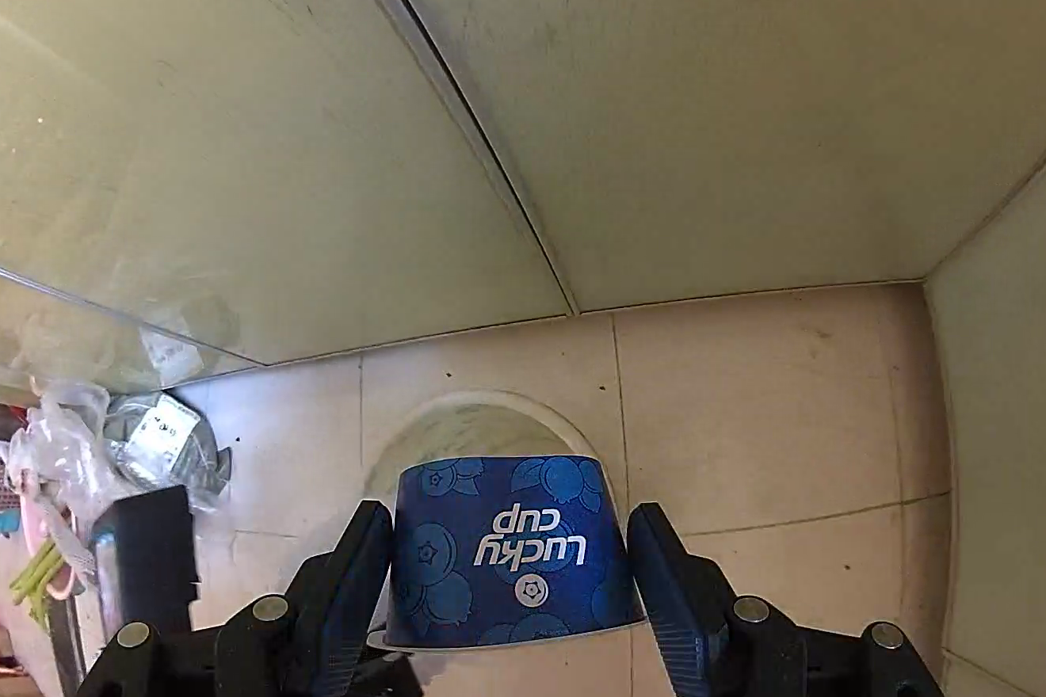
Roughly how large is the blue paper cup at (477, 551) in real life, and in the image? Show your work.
Physical size: about 5.1 cm
Opposite edges: (393, 561), (621, 536)
Apparent size = sqrt((621 - 393)^2 + (561 - 536)^2) = 229 px
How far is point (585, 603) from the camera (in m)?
0.092
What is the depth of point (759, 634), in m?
0.065
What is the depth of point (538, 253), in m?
0.287
